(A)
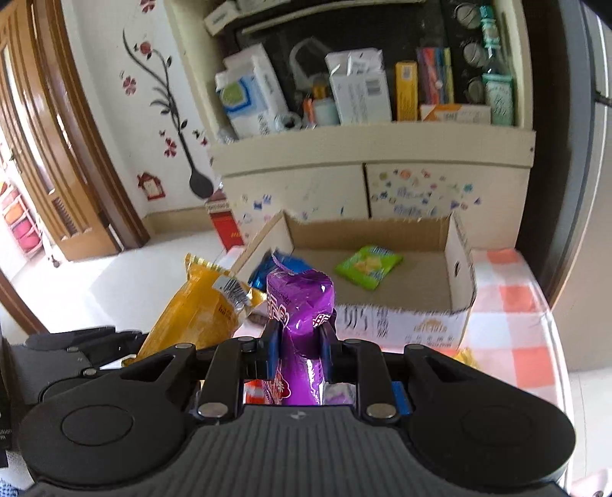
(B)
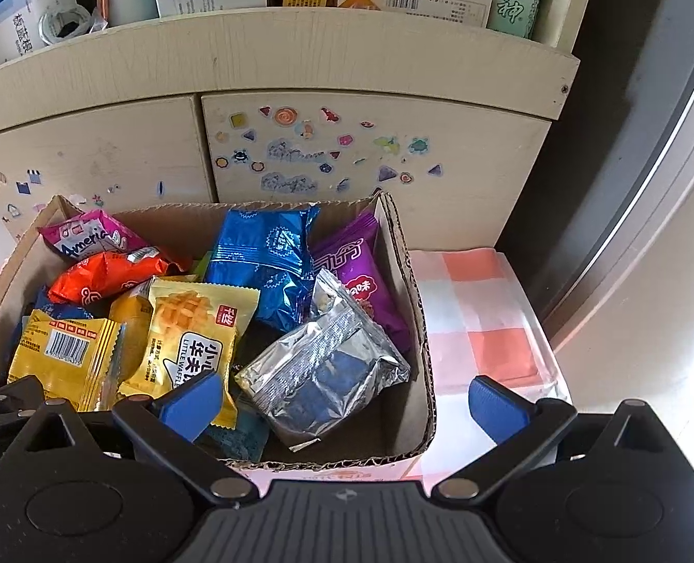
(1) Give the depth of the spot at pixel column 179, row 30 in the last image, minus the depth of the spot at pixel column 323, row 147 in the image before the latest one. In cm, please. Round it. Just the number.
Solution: -21
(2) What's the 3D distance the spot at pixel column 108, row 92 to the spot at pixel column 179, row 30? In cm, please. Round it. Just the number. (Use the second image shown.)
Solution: 7
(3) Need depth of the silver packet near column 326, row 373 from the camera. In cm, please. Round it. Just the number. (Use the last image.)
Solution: 19
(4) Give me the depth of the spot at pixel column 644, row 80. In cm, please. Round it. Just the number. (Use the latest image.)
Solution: 22
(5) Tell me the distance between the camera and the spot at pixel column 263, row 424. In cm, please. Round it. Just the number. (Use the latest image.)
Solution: 21
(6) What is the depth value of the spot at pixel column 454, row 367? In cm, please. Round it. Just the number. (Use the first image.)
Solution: 7
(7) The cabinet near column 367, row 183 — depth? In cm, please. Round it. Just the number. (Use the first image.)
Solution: 42
